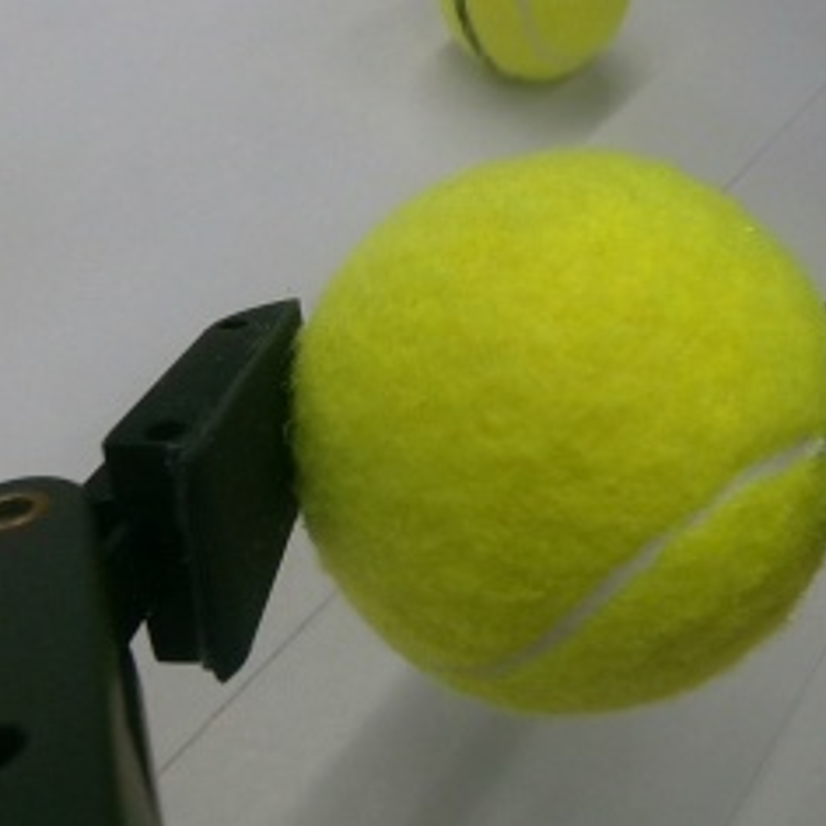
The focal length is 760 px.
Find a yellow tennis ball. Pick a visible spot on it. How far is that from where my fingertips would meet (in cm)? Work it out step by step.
Where the fingertips would meet: pixel (543, 386), depth ≈ 10.8 cm
Yellow tennis ball: pixel (575, 390), depth ≈ 7.6 cm
Forward = object depth − fingertip depth = 7.6 − 10.8 = -3.2 cm
Right of the fingertips ≈ 0.2 cm
Down from the fingertips ≈ 0.2 cm
Distance = √(forward² + right² + down²) = √((-3.2)² + 0.2² + 0.2²) = 3.2 cm
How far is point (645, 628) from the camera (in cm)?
8.2
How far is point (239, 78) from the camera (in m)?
0.26
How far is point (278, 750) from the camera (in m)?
0.15
